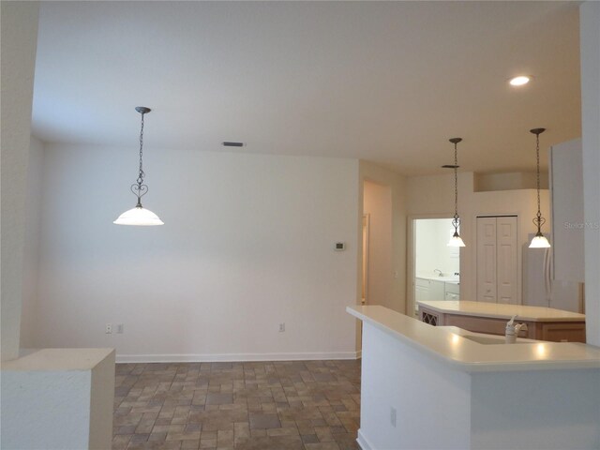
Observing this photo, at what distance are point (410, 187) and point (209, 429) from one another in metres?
5.44

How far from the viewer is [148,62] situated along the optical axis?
2.90 meters

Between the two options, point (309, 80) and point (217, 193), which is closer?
point (309, 80)

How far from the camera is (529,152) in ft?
17.8

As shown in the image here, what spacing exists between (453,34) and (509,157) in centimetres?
388

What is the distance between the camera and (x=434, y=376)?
212 cm

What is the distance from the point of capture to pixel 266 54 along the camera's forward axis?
2.73m

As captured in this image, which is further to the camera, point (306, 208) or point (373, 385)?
point (306, 208)

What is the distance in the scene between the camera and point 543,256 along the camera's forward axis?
5.90 meters

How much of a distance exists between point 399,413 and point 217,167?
4138 mm

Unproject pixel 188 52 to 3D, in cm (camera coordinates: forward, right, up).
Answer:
(272, -75, 117)

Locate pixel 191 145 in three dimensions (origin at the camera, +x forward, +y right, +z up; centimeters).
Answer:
(537, -145, 106)

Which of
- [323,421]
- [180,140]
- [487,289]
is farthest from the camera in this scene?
[487,289]

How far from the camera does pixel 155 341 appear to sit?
17.9ft

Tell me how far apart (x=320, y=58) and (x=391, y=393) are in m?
2.32

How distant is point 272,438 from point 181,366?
2383mm

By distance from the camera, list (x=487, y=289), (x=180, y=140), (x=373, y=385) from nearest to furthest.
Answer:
(x=373, y=385) < (x=180, y=140) < (x=487, y=289)

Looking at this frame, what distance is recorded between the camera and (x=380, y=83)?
3.18 m

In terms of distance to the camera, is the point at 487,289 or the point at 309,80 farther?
the point at 487,289

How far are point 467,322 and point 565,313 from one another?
1003 millimetres

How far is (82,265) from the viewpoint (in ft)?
17.6

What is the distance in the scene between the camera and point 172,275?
5516 millimetres

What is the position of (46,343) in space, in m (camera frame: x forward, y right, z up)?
(5.25, -3.31, -1.55)
